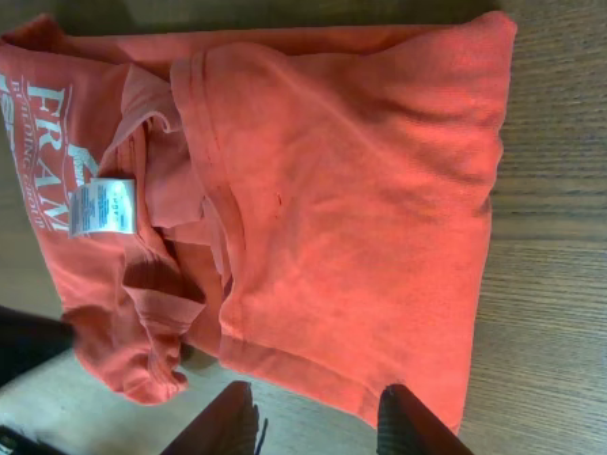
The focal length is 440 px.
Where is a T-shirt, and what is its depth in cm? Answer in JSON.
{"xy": [302, 140], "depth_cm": 19.3}
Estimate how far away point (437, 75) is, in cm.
15.4
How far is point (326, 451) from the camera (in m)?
0.296
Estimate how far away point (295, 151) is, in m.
0.197
